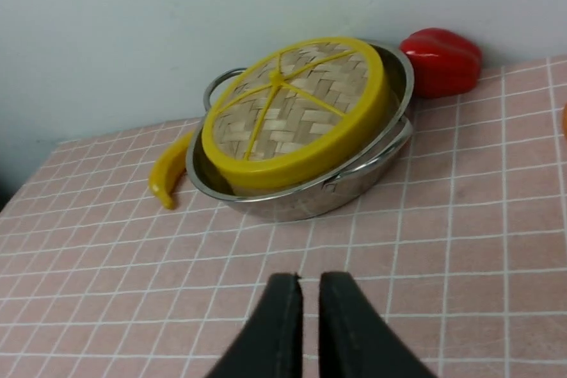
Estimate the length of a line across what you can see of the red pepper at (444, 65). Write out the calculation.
Actual span: about 7.9 cm
Endpoints: (435, 28), (451, 94)
Apparent span = sqrt((451 - 435)^2 + (94 - 28)^2) = 68 px
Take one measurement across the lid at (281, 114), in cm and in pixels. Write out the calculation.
Actual span: about 21.4 cm
Endpoints: (208, 157), (379, 57)
Apparent span = sqrt((379 - 208)^2 + (157 - 57)^2) = 198 px
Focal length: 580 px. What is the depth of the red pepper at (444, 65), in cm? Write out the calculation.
Depth = focal length * actual span / apparent span = 580 * 7.9 / 68 = 67.4 cm
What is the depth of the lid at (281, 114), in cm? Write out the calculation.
Depth = focal length * actual span / apparent span = 580 * 21.4 / 198 = 62.7 cm
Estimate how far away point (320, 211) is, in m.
0.606
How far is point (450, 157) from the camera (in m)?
0.606
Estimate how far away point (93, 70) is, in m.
0.910
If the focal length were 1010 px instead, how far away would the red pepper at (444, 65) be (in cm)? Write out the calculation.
Depth = focal length * actual span / apparent span = 1010 * 7.9 / 68 = 117.3 cm
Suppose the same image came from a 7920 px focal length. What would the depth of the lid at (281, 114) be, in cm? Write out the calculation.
Depth = focal length * actual span / apparent span = 7920 * 21.4 / 198 = 856.0 cm
